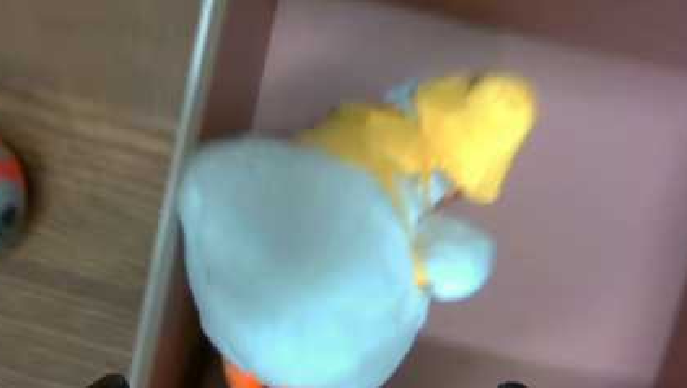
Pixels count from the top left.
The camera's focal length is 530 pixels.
Depth comparison of pixel <354, 284> and pixel <484, 352>: the farther is pixel <484, 352>.
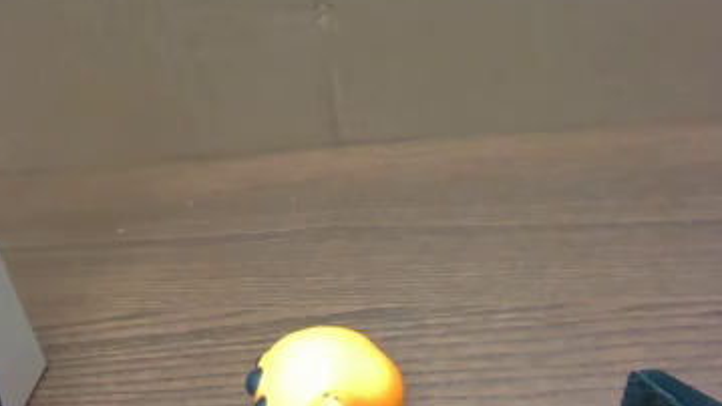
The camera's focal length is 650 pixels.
Depth comparison of pixel <17, 402> and pixel <216, 328>: the farther is pixel <216, 328>.
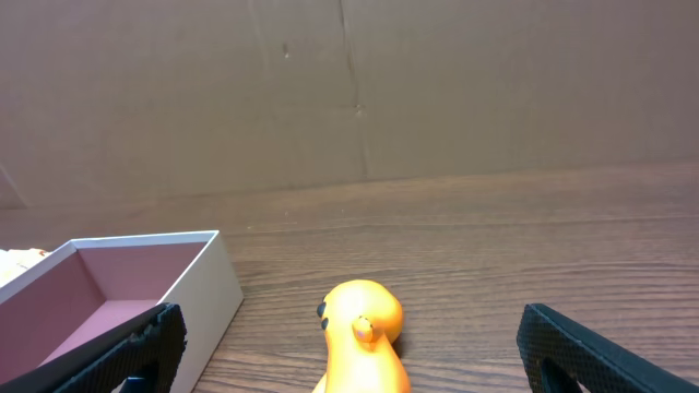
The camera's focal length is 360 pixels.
Depth comparison of pixel <89, 269> and pixel <150, 67>: the farther is pixel <150, 67>.
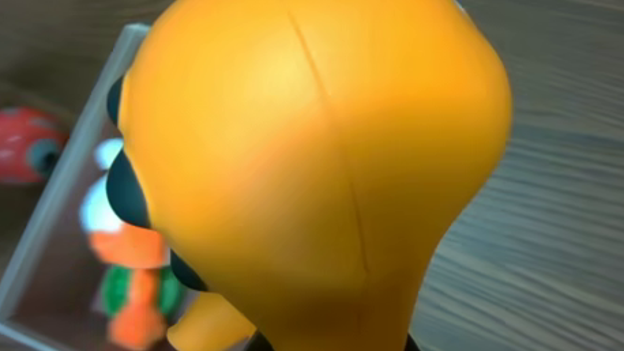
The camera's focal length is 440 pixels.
Depth comparison of pixel <367, 298> and pixel <564, 204>: the farther is pixel <564, 204>.
